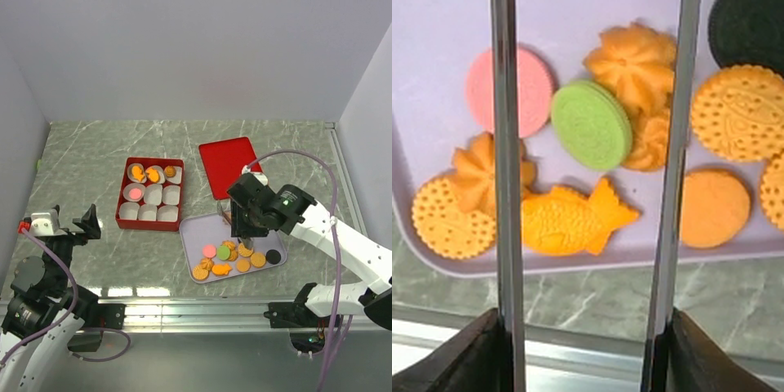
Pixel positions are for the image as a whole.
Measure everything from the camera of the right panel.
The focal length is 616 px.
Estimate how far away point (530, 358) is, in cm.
37.2
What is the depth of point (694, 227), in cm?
30.9
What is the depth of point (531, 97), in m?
0.30
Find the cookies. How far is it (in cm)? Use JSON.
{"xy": [744, 113], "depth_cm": 27.0}
